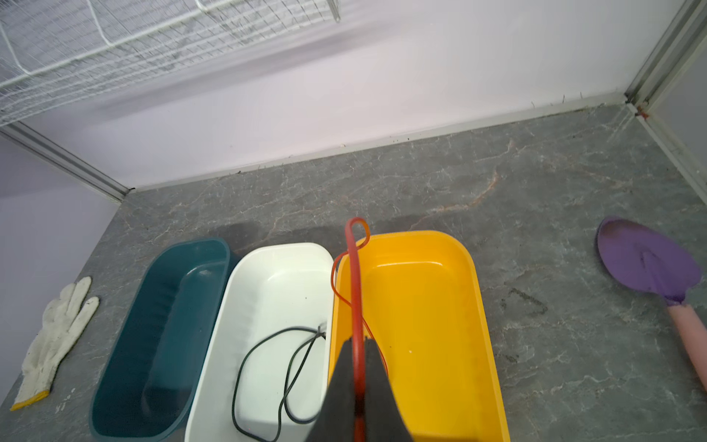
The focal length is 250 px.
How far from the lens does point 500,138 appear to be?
43.4 cm

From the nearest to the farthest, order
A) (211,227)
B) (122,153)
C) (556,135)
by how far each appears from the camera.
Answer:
(556,135)
(211,227)
(122,153)

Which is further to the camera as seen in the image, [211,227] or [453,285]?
[211,227]

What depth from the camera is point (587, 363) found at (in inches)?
10.37

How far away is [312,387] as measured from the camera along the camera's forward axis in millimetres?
318

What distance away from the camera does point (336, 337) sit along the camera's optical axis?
0.921ft

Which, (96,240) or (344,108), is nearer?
(344,108)

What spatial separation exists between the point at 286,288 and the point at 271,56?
360mm

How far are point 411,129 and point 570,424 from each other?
0.455 metres

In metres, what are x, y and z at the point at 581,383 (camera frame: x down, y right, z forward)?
(0.167, 0.233, 0.257)

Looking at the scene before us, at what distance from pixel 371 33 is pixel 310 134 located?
8.64 inches

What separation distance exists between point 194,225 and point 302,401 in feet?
1.341

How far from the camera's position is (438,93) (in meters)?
0.453

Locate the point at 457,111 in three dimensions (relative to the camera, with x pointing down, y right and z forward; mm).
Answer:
(-184, 194, 481)

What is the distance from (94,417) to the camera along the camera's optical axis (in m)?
0.314

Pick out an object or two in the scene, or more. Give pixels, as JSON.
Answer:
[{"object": "red cable", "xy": [354, 291]}]

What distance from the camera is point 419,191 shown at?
0.424m

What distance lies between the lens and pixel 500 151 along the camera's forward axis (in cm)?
42.1
